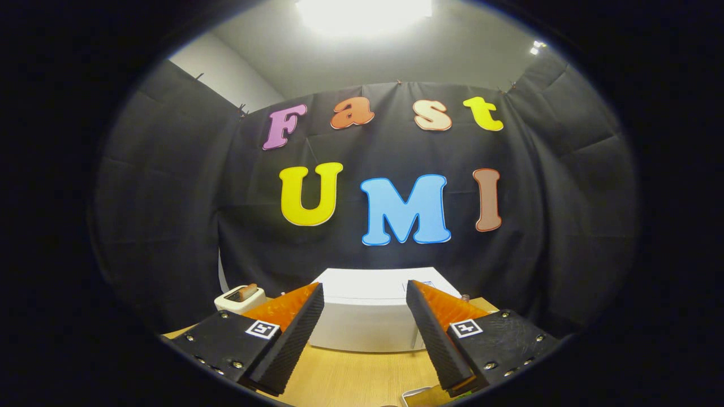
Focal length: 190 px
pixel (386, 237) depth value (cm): 71
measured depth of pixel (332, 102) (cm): 86
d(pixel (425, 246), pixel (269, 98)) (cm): 246
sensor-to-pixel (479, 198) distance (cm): 66
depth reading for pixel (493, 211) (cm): 65
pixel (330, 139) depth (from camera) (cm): 81
